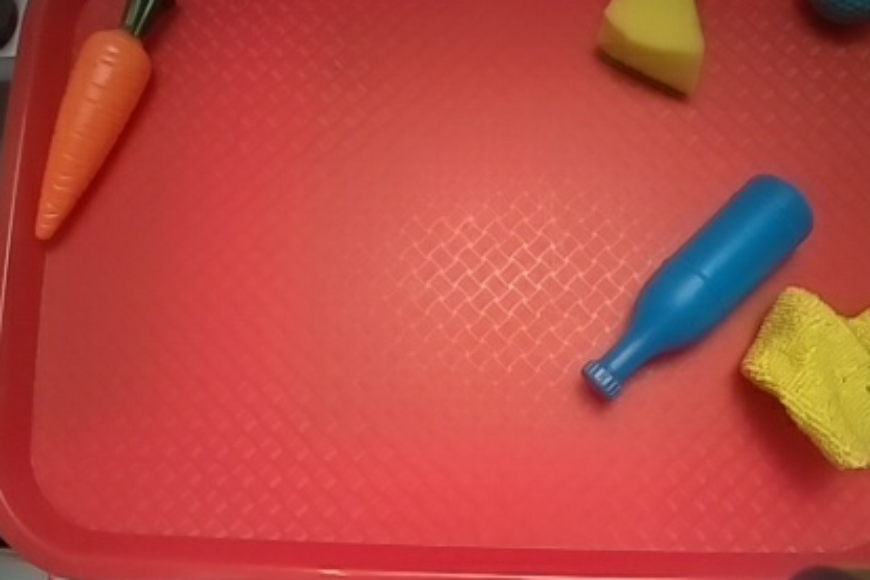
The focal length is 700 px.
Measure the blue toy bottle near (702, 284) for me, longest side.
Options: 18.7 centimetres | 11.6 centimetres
11.6 centimetres

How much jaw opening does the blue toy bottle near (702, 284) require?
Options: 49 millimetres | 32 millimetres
32 millimetres

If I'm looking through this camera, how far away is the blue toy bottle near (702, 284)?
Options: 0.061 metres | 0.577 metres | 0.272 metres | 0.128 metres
0.272 metres

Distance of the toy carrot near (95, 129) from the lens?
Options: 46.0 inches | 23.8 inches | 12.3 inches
12.3 inches

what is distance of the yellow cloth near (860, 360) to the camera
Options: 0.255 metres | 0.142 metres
0.255 metres

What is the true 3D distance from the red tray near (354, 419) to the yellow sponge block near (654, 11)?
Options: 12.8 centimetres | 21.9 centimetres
21.9 centimetres

